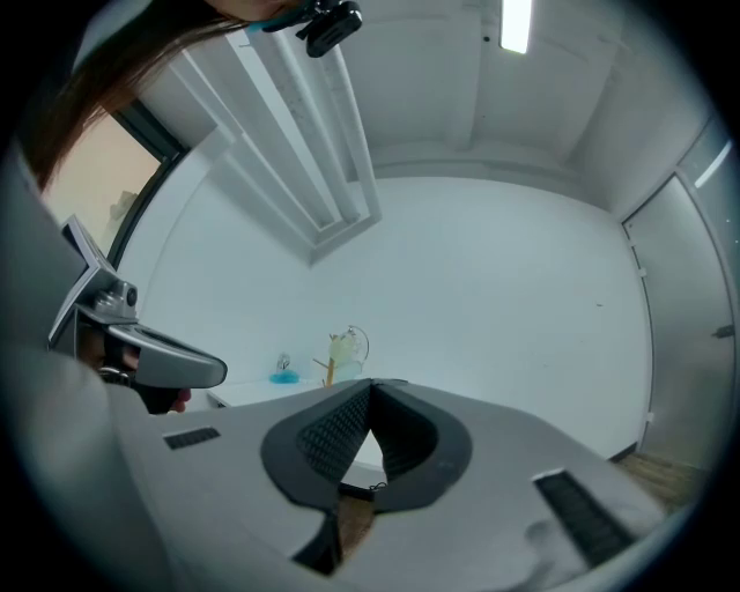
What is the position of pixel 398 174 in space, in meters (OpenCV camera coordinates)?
(0.287, -1.228, 1.625)

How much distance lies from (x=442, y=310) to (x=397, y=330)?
0.297 meters

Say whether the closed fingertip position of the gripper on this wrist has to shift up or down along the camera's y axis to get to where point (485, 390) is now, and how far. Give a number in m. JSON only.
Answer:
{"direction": "down", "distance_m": 0.516}

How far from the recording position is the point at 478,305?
3.151 feet

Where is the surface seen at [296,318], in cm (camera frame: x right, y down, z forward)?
(-52.7, 19.9, 116.7)

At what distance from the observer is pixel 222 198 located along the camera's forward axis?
588 mm

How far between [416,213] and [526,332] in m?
1.120

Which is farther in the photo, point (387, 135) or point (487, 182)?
point (387, 135)

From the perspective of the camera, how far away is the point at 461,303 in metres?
0.987

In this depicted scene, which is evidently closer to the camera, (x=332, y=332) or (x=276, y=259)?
(x=276, y=259)

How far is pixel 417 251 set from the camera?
1152 mm

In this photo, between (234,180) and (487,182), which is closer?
(234,180)

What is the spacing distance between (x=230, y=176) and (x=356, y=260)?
0.904 metres

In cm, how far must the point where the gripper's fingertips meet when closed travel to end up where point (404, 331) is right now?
94.9

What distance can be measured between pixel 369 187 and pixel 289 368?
1264 mm

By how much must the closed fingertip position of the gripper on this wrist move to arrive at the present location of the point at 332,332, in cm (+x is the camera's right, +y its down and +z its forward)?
(-24.5, 22.1, 99.6)

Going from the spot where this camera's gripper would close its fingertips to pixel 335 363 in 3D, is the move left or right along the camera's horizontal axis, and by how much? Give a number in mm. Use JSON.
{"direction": "left", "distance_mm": 120}

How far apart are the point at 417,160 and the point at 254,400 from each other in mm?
2382

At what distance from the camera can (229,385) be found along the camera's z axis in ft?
2.048

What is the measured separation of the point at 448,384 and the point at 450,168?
1.988m

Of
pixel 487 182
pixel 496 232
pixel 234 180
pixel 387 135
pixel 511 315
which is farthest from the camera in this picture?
pixel 387 135

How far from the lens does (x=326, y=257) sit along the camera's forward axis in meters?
1.297

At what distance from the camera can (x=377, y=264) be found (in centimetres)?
118.5

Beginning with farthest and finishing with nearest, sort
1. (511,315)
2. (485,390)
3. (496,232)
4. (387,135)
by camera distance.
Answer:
(387,135) > (496,232) > (511,315) > (485,390)

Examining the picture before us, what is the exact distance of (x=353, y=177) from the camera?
1.590 metres

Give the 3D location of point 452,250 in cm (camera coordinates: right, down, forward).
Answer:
(55.3, -27.2, 110.3)

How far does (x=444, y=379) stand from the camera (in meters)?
0.879
